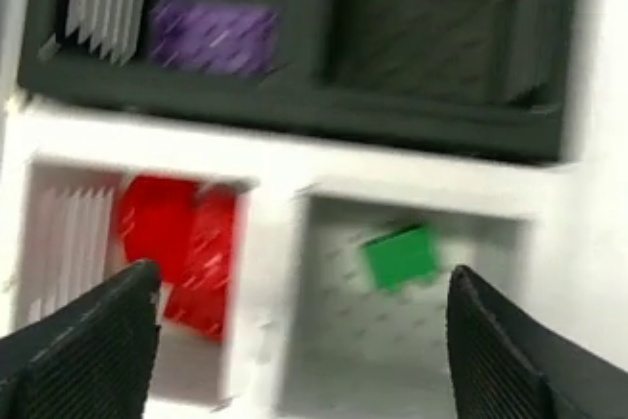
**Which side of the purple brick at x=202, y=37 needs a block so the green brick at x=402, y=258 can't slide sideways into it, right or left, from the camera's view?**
Right.

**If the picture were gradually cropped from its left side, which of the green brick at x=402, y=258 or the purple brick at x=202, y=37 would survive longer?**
The green brick.

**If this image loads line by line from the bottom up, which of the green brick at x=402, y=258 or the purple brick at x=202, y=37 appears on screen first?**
The green brick.

